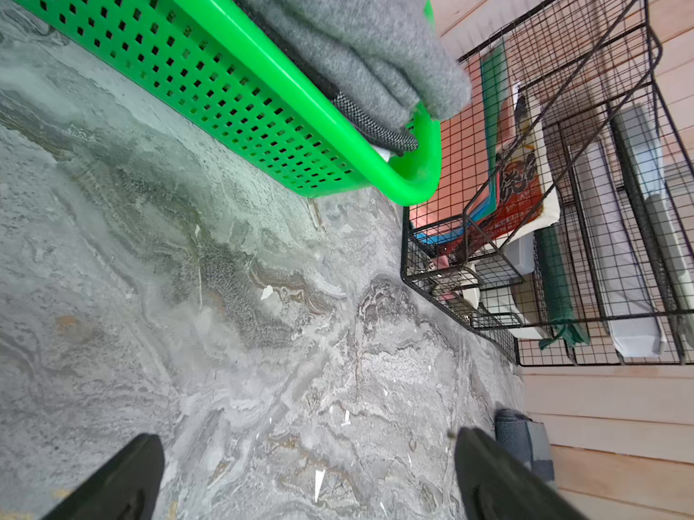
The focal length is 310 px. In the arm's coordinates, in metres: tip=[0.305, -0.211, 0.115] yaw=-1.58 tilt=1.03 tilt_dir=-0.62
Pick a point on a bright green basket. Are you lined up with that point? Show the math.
Bright green basket: at (166, 29)
Spot straight below the gripper: (175, 411)
Offset right in the picture ≈ -0.049 m
Offset up in the picture ≈ 0.150 m
Picture right, in the arm's axes = (cos(yaw), sin(yaw)) = (cos(-1.58), sin(-1.58)) = (-0.009, -1.000)
Picture up, in the arm's axes = (-sin(yaw), cos(yaw)) = (1.000, -0.009)
Move = offset right × picture right + offset up × picture up = -0.049 × (-0.009, -1.000) + 0.150 × (1.000, -0.009) = (0.150, 0.048) m
New position = tip + move = (0.305, -0.211) + (0.150, 0.048) = (0.455, -0.163) m
Length of the move = √(0.150² + 0.048²) = 0.157 m
Lined up (within 0.02 m)? 0.157 ≥ 0.02, so no
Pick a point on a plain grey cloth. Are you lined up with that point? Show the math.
Plain grey cloth: at (368, 11)
Spot straight below the gripper: (175, 411)
Offset right in the picture ≈ 0.018 m
Offset up in the picture ≈ 0.166 m
Picture right, in the arm's axes = (cos(yaw), sin(yaw)) = (cos(-1.58), sin(-1.58)) = (-0.009, -1.000)
Picture up, in the arm's axes = (-sin(yaw), cos(yaw)) = (1.000, -0.009)
Move = offset right × picture right + offset up × picture up = 0.018 × (-0.009, -1.000) + 0.166 × (1.000, -0.009) = (0.166, -0.019) m
New position = tip + move = (0.305, -0.211) + (0.166, -0.019) = (0.471, -0.230) m
Length of the move = √(0.166² + (-0.019)²) = 0.167 m
Lined up (within 0.02 m)? 0.167 ≥ 0.02, so no
